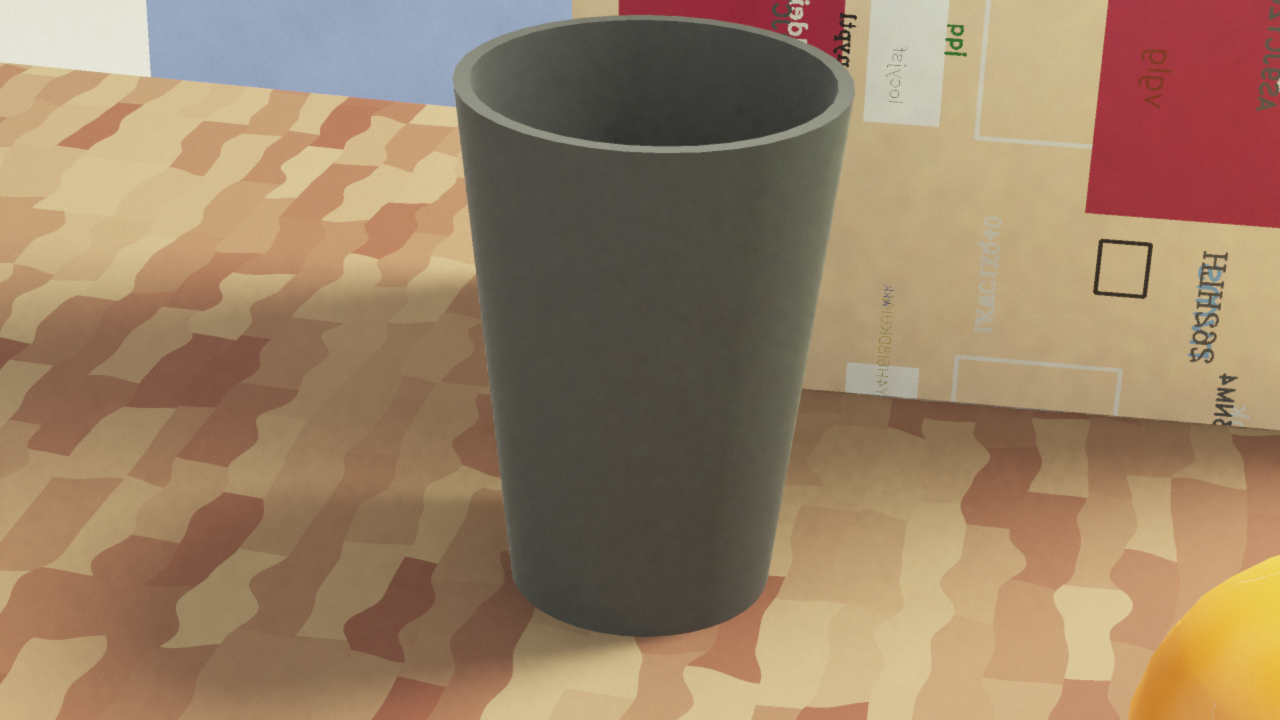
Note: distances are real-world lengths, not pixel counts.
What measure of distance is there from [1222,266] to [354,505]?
0.638 feet

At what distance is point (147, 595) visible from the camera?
499 millimetres

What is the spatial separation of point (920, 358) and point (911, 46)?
7.4cm

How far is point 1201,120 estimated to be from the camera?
1.785 ft

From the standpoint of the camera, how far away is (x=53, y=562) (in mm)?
509

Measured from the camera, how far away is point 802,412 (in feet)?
1.891

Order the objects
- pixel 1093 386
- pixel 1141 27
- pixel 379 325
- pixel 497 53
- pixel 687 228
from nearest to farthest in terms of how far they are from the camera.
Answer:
pixel 687 228 < pixel 497 53 < pixel 1141 27 < pixel 1093 386 < pixel 379 325

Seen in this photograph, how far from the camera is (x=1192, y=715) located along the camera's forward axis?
376 millimetres

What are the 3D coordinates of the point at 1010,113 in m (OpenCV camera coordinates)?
(0.079, -0.053, 0.550)

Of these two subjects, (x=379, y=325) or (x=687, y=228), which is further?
(x=379, y=325)

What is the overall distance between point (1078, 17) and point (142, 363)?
22.5cm

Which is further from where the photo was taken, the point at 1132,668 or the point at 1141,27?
the point at 1141,27

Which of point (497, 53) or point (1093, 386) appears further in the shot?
point (1093, 386)

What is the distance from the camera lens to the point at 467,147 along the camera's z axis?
460 mm

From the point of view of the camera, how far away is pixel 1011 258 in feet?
1.850

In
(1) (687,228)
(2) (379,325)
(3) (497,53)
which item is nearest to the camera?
(1) (687,228)

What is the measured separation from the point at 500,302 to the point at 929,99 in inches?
5.10

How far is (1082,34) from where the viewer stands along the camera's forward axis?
1.771ft

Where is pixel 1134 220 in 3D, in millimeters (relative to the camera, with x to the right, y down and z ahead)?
(107, -30, 556)

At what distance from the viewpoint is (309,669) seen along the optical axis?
18.78 inches

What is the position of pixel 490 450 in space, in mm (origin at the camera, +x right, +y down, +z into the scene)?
(-32, 20, 556)

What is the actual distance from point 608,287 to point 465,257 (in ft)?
0.667
